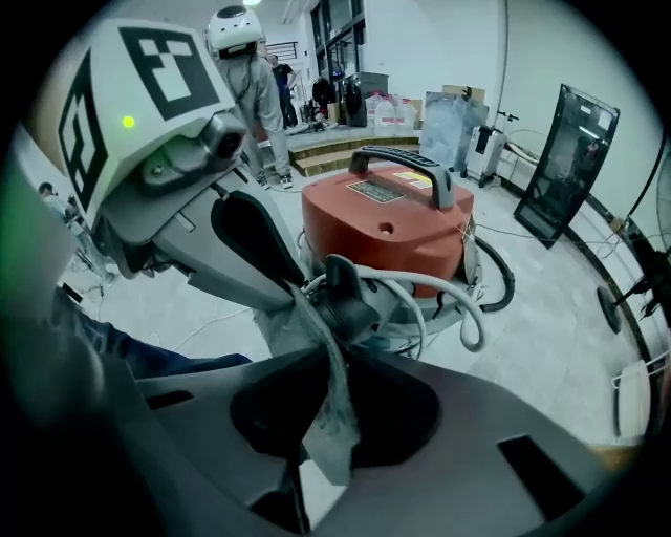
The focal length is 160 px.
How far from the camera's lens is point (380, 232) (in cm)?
12.0

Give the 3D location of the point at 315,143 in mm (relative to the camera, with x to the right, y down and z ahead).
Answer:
(-295, -1512, 1562)

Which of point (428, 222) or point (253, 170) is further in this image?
point (253, 170)

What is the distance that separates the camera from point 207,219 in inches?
2.88

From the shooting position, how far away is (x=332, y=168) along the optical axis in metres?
1.381

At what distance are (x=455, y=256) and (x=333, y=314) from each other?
131 millimetres

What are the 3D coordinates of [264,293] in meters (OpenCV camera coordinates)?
(-0.053, 0.016, 0.104)

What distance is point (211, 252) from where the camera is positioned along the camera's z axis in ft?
0.240

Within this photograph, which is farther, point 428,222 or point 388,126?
point 388,126

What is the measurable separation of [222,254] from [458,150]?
79.80 inches

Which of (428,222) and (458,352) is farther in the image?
(458,352)

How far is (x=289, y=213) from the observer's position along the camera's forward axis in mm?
967

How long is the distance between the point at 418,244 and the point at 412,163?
85mm

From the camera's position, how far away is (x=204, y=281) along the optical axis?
0.254 feet

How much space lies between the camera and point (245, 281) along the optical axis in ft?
0.299

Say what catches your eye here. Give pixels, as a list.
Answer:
- grey hose (469, 305)
- black panel (561, 157)
- grey dust bag (333, 421)

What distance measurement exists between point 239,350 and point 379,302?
0.629 meters

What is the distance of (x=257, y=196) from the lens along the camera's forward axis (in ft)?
0.373
